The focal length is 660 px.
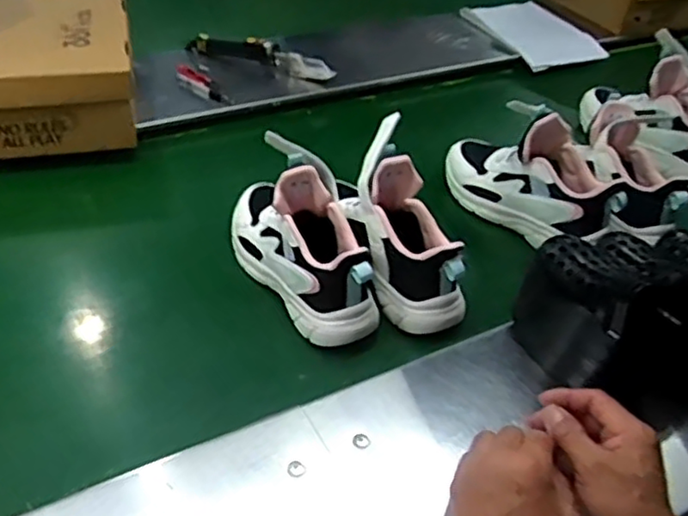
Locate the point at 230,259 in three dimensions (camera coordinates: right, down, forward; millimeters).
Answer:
(-137, 2, 787)

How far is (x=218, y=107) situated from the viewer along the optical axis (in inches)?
41.32

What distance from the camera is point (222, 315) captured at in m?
0.72

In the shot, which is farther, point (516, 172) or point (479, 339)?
point (516, 172)

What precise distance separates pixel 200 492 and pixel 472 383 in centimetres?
26.2

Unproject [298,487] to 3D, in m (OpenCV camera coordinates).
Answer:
(-0.037, 0.187, 0.537)

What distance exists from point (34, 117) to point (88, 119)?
0.213 feet

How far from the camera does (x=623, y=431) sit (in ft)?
1.60

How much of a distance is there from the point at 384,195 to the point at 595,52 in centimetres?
83.8

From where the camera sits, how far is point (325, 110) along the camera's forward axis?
43.85 inches

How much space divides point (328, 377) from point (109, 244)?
0.33 m

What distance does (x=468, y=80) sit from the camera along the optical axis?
125.9 cm

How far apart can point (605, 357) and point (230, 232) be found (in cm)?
45.4

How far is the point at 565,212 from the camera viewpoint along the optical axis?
781mm

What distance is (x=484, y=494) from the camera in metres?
0.46

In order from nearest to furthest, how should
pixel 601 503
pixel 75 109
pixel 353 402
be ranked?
1. pixel 601 503
2. pixel 353 402
3. pixel 75 109

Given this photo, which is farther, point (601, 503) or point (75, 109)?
point (75, 109)

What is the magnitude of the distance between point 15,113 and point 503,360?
0.67 m

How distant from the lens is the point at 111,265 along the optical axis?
2.512ft

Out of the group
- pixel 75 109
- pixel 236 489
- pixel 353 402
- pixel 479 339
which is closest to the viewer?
pixel 236 489

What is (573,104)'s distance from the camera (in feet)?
3.73

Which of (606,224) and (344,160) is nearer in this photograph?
(606,224)

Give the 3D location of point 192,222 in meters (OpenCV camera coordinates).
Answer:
(-0.195, -0.046, 0.843)
